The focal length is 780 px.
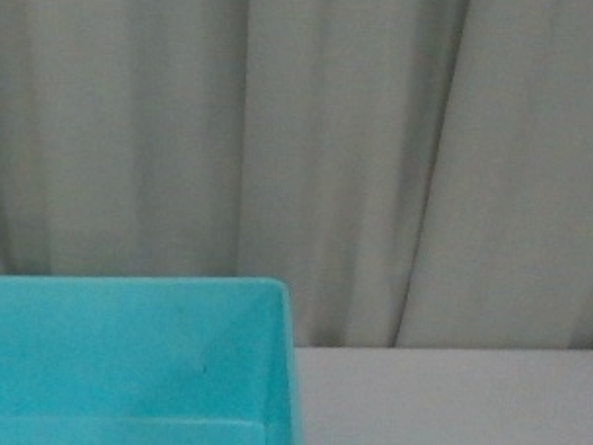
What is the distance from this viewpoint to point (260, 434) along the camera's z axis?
0.476 m

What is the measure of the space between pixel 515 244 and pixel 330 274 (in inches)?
4.88

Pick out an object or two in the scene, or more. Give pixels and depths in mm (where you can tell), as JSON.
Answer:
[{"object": "pale curtain", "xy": [194, 57], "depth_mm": 464}, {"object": "turquoise bin", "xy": [96, 289]}]

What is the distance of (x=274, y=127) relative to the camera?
0.478 m

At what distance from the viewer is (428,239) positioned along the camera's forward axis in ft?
1.721

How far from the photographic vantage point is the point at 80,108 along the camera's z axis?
0.462 meters

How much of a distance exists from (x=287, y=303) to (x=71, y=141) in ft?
0.553

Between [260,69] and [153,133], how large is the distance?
0.077m

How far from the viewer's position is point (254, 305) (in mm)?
449

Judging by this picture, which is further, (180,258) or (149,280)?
(180,258)

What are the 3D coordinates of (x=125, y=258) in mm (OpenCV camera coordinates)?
(-115, 24, 519)

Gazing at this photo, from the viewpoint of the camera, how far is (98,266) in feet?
1.708

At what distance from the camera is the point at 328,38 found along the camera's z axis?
0.457 m

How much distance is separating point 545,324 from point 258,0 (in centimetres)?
31.1

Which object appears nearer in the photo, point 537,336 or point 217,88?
point 217,88

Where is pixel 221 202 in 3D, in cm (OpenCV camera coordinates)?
(-5.0, -1.3, 51.4)

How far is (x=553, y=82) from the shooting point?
47.0 centimetres
